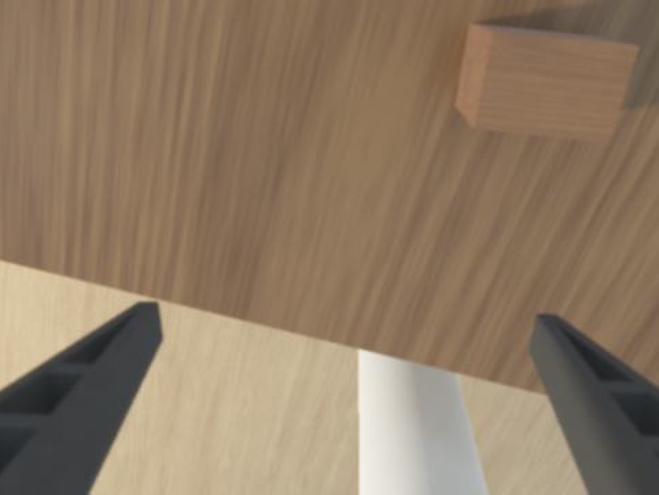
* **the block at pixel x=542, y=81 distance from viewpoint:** 184 millimeters
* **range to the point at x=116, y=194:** 254 millimeters
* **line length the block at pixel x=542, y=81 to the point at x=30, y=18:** 200 millimeters
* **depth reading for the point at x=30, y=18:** 223 millimeters
